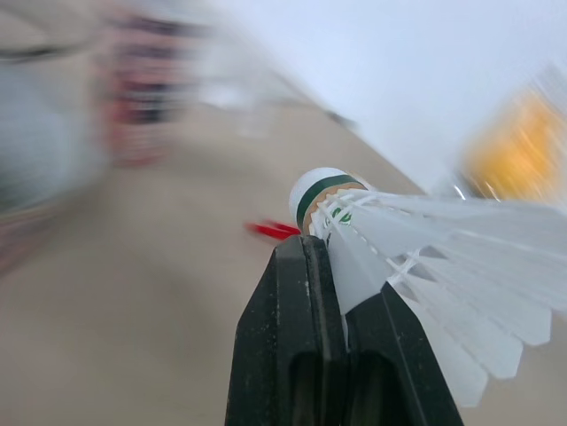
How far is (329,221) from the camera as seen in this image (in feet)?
0.309

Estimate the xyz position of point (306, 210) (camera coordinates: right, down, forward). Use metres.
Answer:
(0.007, -0.001, 0.107)

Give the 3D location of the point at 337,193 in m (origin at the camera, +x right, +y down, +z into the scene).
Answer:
(0.015, -0.006, 0.103)

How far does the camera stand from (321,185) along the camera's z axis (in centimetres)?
10.9

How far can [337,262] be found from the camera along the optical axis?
2.94 inches

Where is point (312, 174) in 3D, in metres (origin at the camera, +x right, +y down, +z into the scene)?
(0.009, -0.013, 0.117)

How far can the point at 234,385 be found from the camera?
5.5 centimetres

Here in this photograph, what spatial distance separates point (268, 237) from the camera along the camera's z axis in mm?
329

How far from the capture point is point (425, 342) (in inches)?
2.37

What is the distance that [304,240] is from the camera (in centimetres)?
8.2

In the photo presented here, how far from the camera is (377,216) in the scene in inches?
3.51

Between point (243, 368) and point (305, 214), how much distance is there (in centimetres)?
5.8

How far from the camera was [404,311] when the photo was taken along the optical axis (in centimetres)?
6.4

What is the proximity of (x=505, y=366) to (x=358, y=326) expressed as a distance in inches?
2.65
